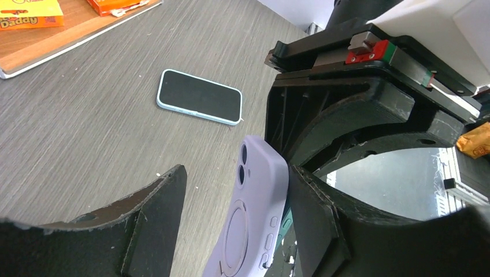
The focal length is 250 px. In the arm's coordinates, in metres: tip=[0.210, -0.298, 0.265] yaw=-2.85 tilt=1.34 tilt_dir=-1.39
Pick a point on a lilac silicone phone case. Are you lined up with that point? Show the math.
Lilac silicone phone case: at (254, 225)
Going straight down, the gripper lands at: (171, 220)
Offset right in the image ≈ 0.017 m
Offset up in the image ≈ -0.029 m
Image right, in the arm's axes = (cos(yaw), sin(yaw)) = (cos(-2.85), sin(-2.85)) = (-0.958, -0.287)
Image up, in the arm's axes = (-sin(yaw), cos(yaw)) = (0.287, -0.958)
Move = offset right × image right + offset up × image up = 0.017 × (-0.958, -0.287) + (-0.029) × (0.287, -0.958) = (-0.025, 0.023) m
New position = tip + move = (0.210, -0.298) + (-0.025, 0.023) = (0.185, -0.275) m
Distance to move = √((-0.025)² + 0.023²) = 0.034 m
Lined up (within 0.02 m)? 0.034 ≥ 0.02, so no
